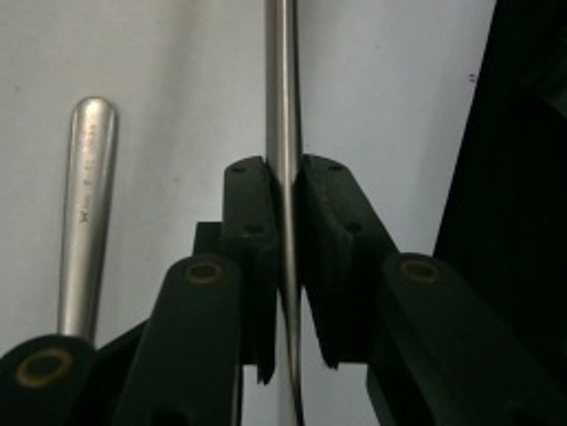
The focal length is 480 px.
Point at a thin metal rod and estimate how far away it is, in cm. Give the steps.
Location: (91, 178)
Opposite edges: (63, 218), (105, 221)
Apparent span = √((105 − 63)² + (221 − 218)²) = 42 px
Actual span ≈ 1.3 cm
Depth = focal length × actual span ÷ apparent span = 480 × 1.3 ÷ 42 = 14.9 cm
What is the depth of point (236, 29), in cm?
15.8
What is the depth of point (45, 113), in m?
0.149
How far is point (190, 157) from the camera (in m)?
0.153
